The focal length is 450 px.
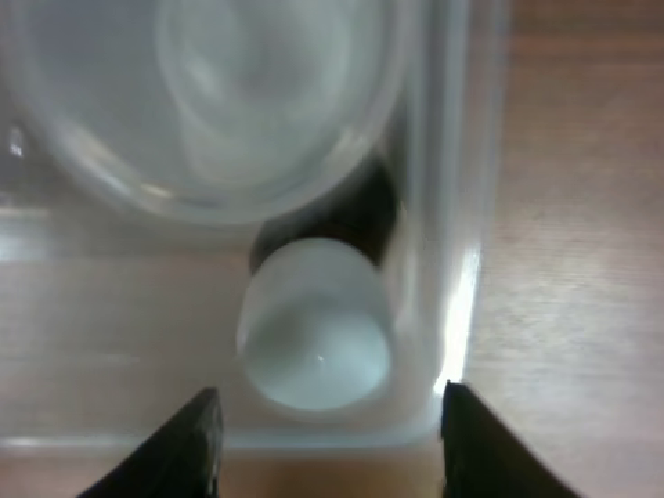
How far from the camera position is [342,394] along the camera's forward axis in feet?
0.29

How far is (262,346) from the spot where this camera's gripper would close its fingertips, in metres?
0.02

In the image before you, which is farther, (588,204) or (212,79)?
(588,204)

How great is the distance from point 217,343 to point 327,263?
0.16 metres

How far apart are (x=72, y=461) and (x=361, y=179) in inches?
9.48

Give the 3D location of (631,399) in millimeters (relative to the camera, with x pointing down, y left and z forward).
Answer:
(77, -153, 235)

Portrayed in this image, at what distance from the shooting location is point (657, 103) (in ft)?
0.58

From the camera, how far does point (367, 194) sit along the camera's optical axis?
192 mm

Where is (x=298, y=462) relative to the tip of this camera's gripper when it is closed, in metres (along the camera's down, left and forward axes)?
(0.088, 0.016, 0.162)

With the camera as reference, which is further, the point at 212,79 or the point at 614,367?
the point at 614,367

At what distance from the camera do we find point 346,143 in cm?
18.3

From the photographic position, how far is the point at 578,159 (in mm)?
185

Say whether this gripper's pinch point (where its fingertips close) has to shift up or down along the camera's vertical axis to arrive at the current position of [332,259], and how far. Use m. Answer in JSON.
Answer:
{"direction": "up", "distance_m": 0.033}

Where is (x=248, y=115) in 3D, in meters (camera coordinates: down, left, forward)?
(-0.053, 0.034, 0.178)

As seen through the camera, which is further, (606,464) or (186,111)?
(606,464)

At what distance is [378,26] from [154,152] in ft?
0.34

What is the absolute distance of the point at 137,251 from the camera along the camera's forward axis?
0.667 ft

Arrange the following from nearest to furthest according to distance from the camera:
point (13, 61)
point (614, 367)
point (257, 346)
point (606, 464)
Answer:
point (257, 346)
point (13, 61)
point (614, 367)
point (606, 464)

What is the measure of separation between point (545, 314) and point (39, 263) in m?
0.24

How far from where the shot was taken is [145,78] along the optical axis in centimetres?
17.2

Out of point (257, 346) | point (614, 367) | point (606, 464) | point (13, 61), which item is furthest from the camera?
point (606, 464)

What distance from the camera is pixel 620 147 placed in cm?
18.3

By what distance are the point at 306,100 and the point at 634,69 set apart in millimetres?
124

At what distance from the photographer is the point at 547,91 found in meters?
0.17

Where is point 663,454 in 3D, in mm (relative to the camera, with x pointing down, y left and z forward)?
(112, -180, 250)

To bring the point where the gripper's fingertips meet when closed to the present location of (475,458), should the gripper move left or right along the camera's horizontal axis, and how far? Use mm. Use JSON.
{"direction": "right", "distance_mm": 28}

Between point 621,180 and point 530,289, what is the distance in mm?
59
